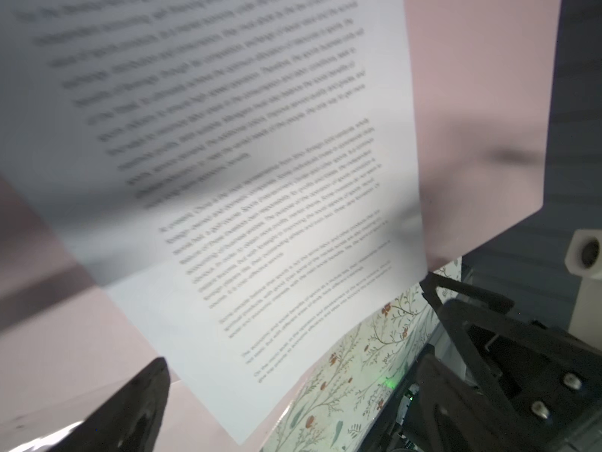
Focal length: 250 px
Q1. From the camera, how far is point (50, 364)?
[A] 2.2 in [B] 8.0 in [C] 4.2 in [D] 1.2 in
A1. C

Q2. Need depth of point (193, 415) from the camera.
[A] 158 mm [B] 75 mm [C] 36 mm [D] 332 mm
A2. A

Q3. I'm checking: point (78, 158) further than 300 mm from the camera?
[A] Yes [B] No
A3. B

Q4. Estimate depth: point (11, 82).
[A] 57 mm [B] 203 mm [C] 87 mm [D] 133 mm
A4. C

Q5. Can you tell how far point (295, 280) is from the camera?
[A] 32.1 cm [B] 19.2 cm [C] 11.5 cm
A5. B

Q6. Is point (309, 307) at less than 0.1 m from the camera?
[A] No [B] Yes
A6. A

